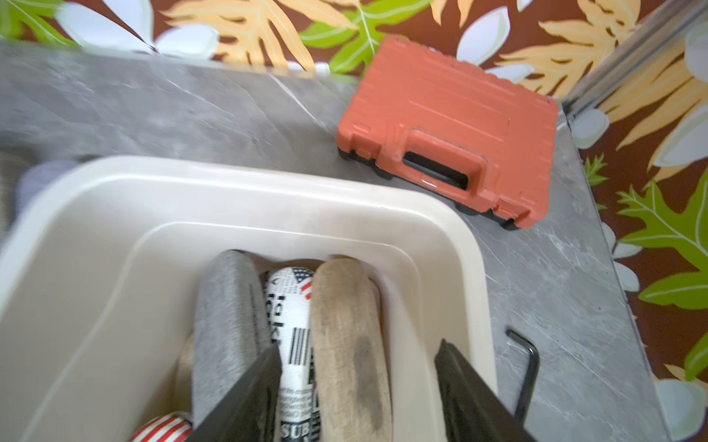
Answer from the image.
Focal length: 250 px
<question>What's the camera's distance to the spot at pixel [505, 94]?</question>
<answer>34.2 centimeters.</answer>
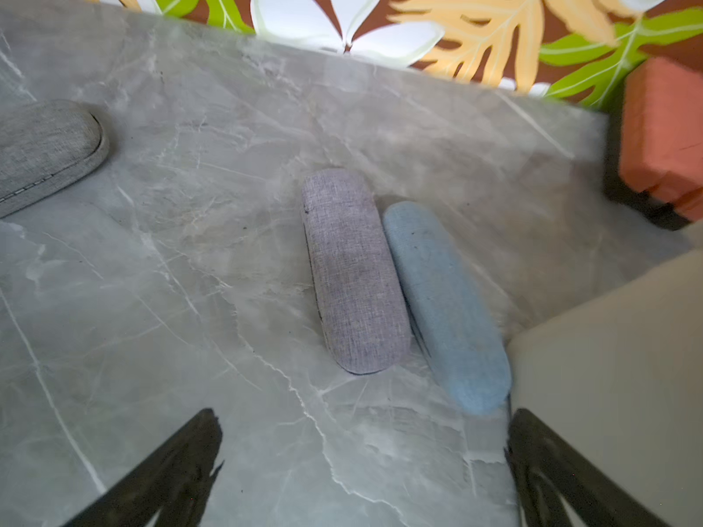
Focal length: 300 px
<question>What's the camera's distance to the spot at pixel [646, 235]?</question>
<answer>31.0 centimeters.</answer>
